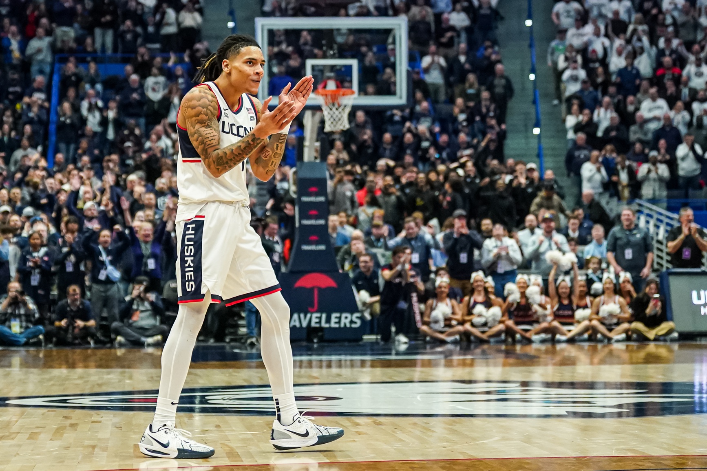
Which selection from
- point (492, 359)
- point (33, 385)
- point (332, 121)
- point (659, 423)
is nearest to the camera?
point (659, 423)

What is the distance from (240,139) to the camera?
4891mm

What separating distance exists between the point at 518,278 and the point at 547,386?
22.0 feet

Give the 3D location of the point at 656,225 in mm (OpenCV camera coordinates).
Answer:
(6014, -207, 17734)

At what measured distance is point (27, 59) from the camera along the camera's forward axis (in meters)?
21.2

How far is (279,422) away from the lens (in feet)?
16.6

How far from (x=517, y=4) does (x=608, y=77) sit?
397 cm

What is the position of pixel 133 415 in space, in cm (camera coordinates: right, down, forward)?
(-153, 125, 618)

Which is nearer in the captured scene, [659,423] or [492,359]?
[659,423]

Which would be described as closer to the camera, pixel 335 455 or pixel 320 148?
pixel 335 455

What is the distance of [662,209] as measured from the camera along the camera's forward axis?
17.9 meters

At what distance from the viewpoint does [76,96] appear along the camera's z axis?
1998 centimetres

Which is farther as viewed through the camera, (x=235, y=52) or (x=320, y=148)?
(x=320, y=148)

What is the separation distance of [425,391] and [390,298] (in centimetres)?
635

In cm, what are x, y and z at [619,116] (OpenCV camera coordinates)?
(584, -262, 1958)

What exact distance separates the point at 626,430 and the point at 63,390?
483 centimetres

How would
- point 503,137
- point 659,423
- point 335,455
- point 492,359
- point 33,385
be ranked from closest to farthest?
point 335,455, point 659,423, point 33,385, point 492,359, point 503,137

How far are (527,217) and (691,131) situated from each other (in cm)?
571

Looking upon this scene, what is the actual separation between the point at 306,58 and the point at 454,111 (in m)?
5.50

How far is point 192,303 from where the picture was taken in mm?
4984

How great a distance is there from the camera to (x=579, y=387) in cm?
782

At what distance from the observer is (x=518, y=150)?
67.8ft

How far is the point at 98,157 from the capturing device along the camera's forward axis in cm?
1877
